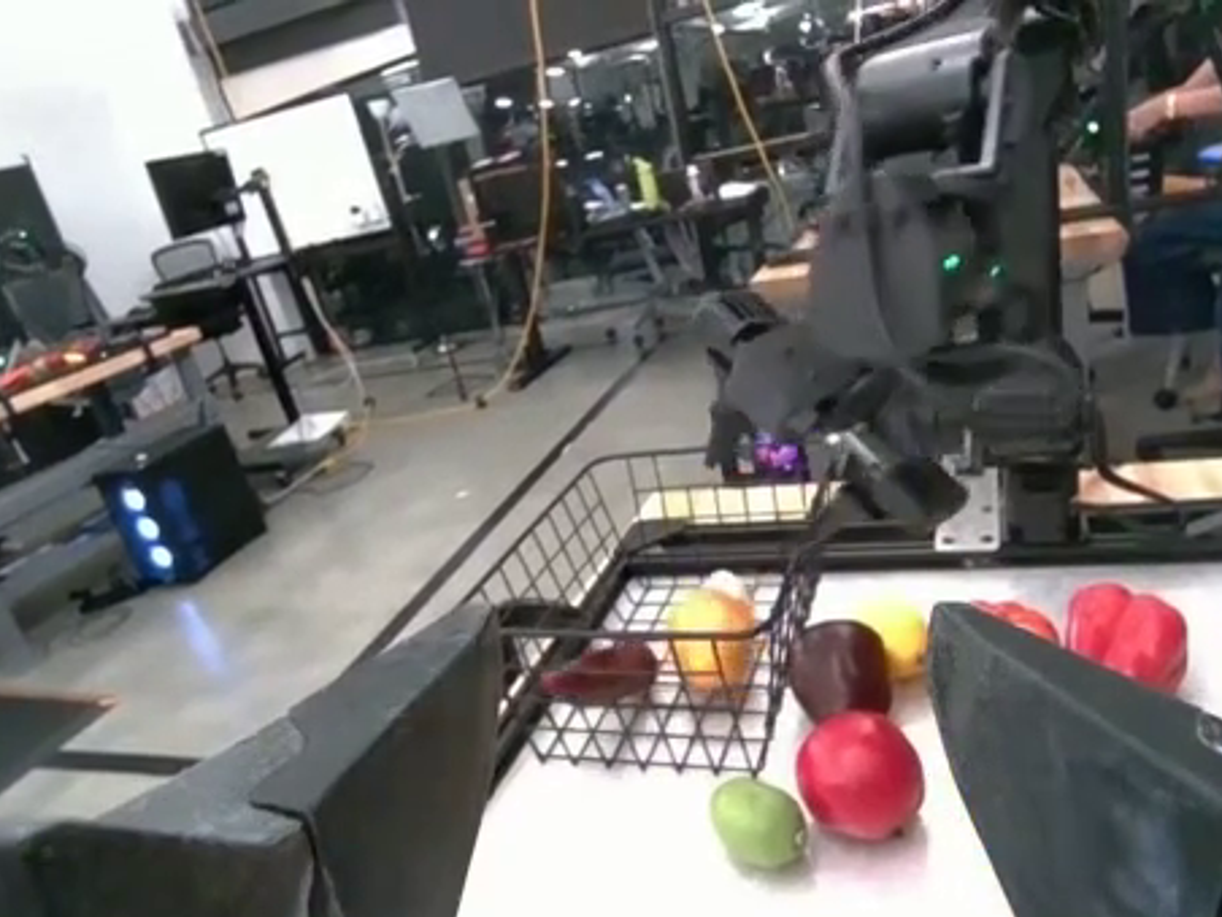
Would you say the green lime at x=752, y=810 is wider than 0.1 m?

No

